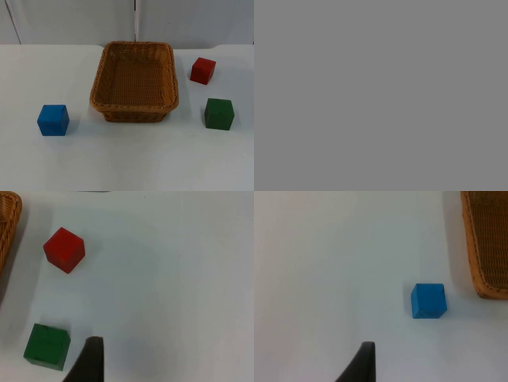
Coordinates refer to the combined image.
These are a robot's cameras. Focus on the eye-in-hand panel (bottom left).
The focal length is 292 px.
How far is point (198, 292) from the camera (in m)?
0.493
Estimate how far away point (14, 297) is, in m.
0.499
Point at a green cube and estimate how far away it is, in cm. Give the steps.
Position in the image: (47, 345)
Edges: (28, 341), (68, 352)
Apparent size = sqrt((68 - 28)**2 + (352 - 341)**2) = 41 px
True size ~ 6.1 cm
Distance = focal length * true size / apparent size = 292 * 6.1 / 41 = 43.4 cm
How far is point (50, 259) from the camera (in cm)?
51.4
